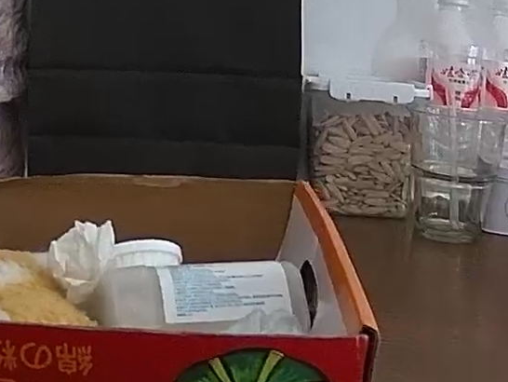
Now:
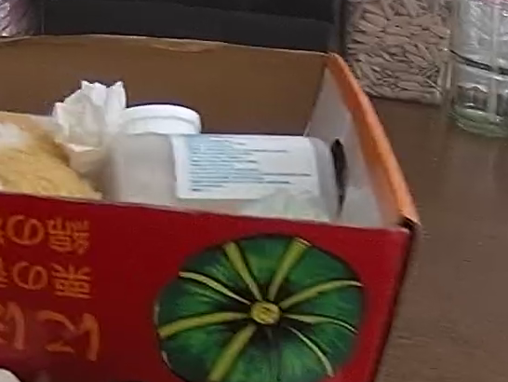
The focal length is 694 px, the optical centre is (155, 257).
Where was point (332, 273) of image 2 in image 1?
[306, 379]
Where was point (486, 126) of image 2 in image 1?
[450, 233]
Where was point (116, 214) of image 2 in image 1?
[116, 339]
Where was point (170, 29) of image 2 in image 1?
[147, 163]
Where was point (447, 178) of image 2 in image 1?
[414, 286]
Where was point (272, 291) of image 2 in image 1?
out of view
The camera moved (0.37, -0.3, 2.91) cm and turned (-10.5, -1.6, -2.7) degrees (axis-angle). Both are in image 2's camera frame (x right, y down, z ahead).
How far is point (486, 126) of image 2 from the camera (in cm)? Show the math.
Same point in image 1: (450, 233)
Lens distortion: too large to triangulate
Depth by eye: about 50.3 cm
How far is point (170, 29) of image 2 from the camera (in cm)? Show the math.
Same point in image 1: (147, 163)
Lens distortion: too large to triangulate
Depth by eye: about 57.3 cm
